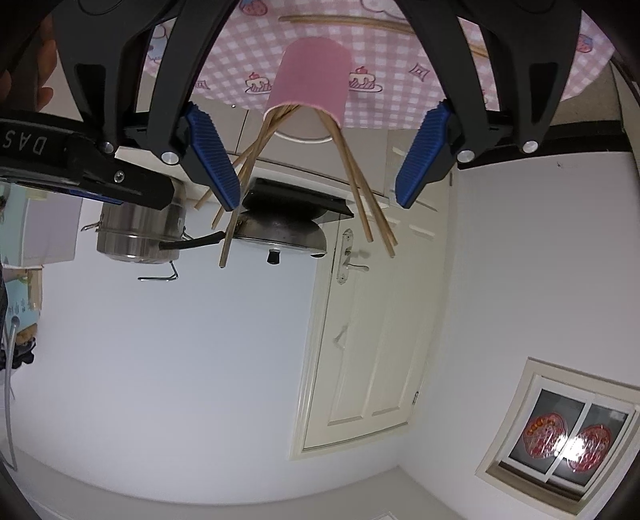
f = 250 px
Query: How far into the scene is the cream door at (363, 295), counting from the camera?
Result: 120.3 cm, roughly.
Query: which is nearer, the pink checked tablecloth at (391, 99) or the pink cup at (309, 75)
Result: The pink cup.
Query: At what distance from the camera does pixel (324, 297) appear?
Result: Roughly 110.5 cm from the viewpoint.
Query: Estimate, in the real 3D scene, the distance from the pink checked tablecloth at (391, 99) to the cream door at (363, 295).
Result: It comes to 100.4 cm.
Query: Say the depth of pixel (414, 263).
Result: The depth is 133.5 cm.
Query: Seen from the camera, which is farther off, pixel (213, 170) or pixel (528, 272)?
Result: That's pixel (528, 272).
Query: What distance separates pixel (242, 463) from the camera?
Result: Depth: 102.0 cm.
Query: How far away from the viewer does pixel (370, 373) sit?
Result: Approximately 128.3 cm.
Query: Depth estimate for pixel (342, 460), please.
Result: That's 130.0 cm.
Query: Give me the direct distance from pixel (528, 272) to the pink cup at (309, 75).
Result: Roughly 143.0 cm.
